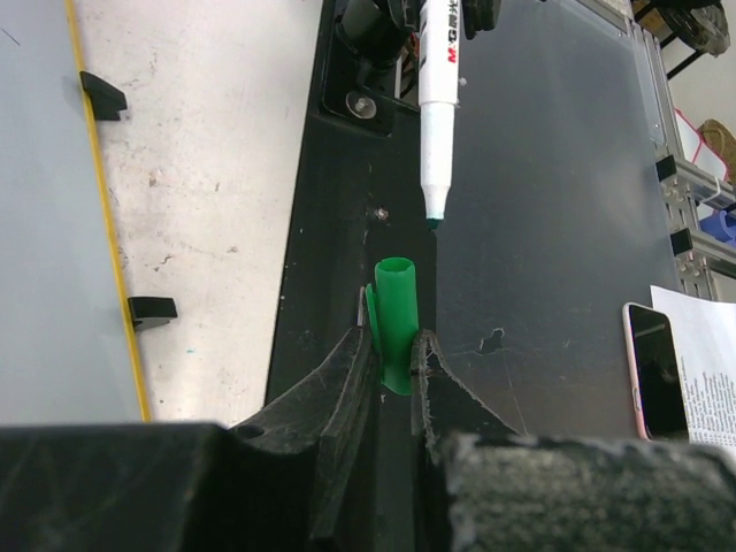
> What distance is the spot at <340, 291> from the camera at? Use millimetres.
389
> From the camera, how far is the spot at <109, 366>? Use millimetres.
270
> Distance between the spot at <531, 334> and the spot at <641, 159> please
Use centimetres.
37.8
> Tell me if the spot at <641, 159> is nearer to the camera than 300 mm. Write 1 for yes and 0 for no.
0
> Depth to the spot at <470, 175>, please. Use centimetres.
49.8
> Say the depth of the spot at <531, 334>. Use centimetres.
46.3
